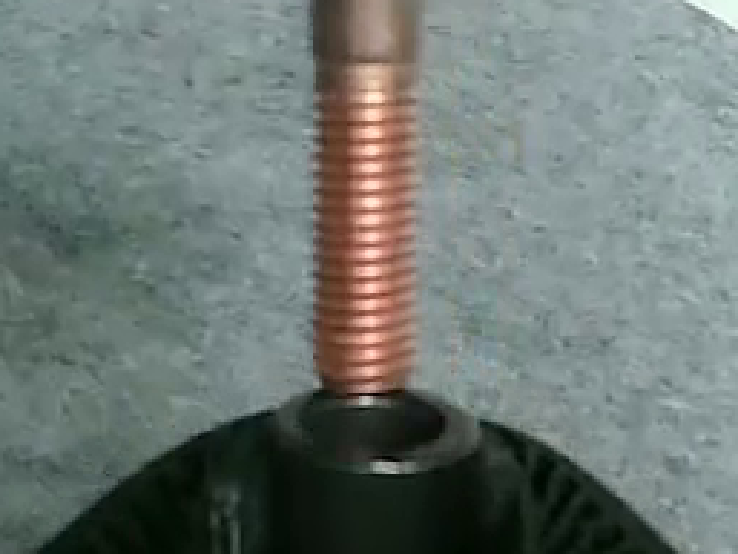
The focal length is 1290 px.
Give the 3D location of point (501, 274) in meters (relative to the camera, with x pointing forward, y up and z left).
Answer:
(0.342, 0.001, -0.035)

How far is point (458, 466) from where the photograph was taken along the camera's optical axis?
11.1 centimetres

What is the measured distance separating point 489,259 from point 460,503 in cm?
23.7

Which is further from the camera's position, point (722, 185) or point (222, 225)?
point (722, 185)

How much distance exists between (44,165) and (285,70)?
0.299ft

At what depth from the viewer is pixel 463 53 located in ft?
1.42

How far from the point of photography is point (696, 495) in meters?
0.29

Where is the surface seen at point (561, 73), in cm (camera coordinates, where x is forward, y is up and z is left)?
(43.5, 6.9, -6.6)

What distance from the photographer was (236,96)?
38.0 centimetres

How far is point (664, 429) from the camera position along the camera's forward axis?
31.0 cm

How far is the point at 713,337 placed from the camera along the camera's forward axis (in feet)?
1.12

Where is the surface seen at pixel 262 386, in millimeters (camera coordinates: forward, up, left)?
(292, -24, 24)

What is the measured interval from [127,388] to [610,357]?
4.75 inches

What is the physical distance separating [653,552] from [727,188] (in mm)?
316

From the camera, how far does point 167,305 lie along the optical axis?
1.001 feet

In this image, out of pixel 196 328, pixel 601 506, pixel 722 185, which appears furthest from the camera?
pixel 722 185

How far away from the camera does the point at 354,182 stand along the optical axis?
4.46 inches

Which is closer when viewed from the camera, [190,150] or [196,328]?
[196,328]

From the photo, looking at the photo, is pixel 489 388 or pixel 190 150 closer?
pixel 489 388

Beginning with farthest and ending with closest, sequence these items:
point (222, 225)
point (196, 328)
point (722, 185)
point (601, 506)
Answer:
point (722, 185) > point (222, 225) > point (196, 328) > point (601, 506)

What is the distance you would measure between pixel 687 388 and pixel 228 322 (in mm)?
116

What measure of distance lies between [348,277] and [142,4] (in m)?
0.31

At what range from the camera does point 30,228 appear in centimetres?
31.6
